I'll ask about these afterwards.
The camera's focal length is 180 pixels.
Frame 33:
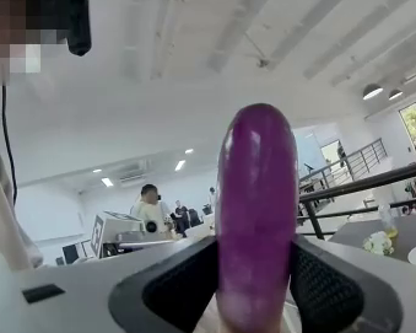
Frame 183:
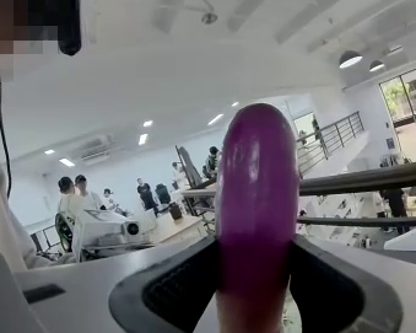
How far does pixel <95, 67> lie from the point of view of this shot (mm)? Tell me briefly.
The depth is 2202 mm.
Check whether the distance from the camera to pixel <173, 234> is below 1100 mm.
no
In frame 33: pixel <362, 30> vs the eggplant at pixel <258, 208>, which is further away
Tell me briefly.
Probably pixel <362, 30>.
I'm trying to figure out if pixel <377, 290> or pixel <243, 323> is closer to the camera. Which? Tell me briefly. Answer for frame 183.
Pixel <377, 290> sits closer.
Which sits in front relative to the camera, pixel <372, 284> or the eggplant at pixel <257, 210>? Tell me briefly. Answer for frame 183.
pixel <372, 284>
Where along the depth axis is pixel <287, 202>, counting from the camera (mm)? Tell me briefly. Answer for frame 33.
81 mm, roughly.
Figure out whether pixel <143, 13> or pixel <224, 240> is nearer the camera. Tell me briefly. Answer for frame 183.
Pretty sure it's pixel <224, 240>.
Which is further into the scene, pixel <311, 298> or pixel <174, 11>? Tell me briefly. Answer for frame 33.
It would be pixel <174, 11>.
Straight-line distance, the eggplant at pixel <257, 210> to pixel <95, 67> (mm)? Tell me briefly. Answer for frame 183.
About 2932 mm, straight-line.
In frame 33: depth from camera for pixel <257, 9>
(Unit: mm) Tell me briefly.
The camera is 1749 mm from pixel <257, 9>.
